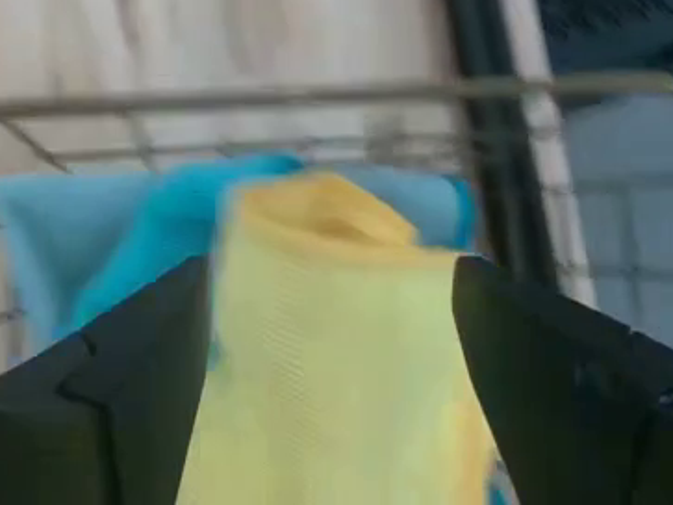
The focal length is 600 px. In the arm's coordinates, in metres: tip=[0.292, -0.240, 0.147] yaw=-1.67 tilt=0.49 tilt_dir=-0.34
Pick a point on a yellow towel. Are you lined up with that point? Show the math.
Yellow towel: at (323, 338)
Going straight down, the gripper lands at: (306, 269)
Error right in the picture ≈ 0.005 m
Error up in the picture ≈ -0.016 m
Picture right, in the arm's axes = (cos(yaw), sin(yaw)) = (cos(-1.67), sin(-1.67)) = (-0.099, -0.995)
Picture up, in the arm's axes = (-sin(yaw), cos(yaw)) = (0.995, -0.099)
Move = error right * picture right + error up * picture up = 0.005 * (-0.099, -0.995) + (-0.016) * (0.995, -0.099) = (-0.016, -0.003) m
Target = tip + move = (0.292, -0.240) + (-0.016, -0.003) = (0.276, -0.243) m
Distance to move = sqrt((-0.016)^2 + (-0.003)^2) = 0.016 m
Lined up (within 0.02 m)? 0.016 < 0.02, so yes
